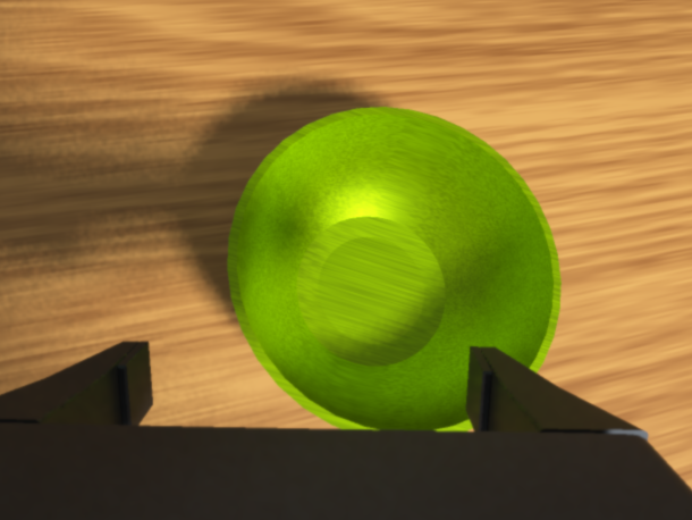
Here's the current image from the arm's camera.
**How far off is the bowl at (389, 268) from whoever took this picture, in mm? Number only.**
235

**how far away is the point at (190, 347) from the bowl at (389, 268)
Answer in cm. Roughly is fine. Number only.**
9

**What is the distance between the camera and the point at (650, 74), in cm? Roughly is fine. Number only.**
30

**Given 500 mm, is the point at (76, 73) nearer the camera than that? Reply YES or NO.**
YES

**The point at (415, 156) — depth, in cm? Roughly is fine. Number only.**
22

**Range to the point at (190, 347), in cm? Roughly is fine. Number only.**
21

